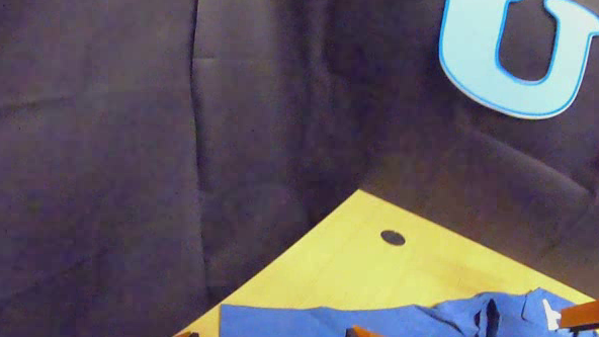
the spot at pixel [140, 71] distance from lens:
0.476 m
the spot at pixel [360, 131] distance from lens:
0.659 m
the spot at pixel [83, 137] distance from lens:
0.428 m
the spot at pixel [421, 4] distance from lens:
0.493 m
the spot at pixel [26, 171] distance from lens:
0.365 m
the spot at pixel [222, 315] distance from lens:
0.373 m
